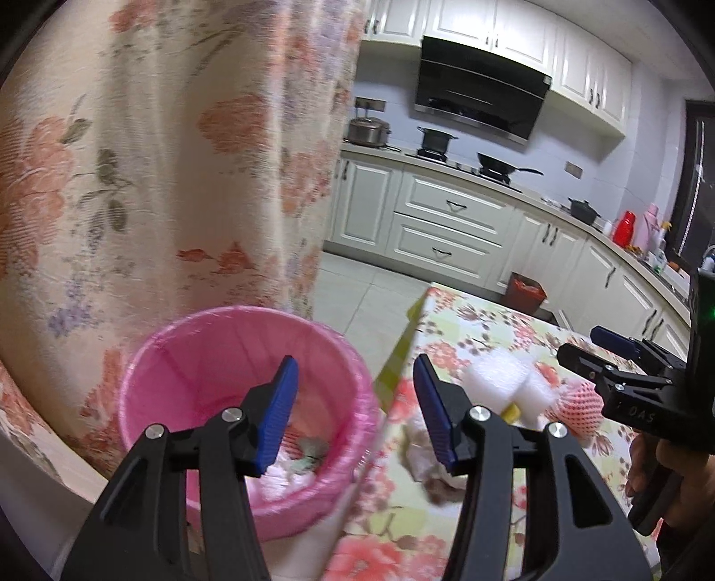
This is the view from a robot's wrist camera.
Q: Say which is more distant from the camera: the floral curtain at [157, 179] or the worktop at [468, 322].
A. the floral curtain
B. the worktop
A: B
Q: Depth estimate for the spot at [189, 168], please.
A. 8.4 in
B. 4.2 in
A: A
Q: Tell me the distance from the camera to the spot at [182, 218].
A. 9.3 in
B. 17.5 in
A: A
Q: Give the depth of the spot at [380, 251] relative to the camera.
A. 72.3 in
B. 50.2 in
A: A
Q: Who is nearer to the camera, the spot at [454, 172] or the spot at [519, 425]?
A. the spot at [454, 172]
B. the spot at [519, 425]
A: B
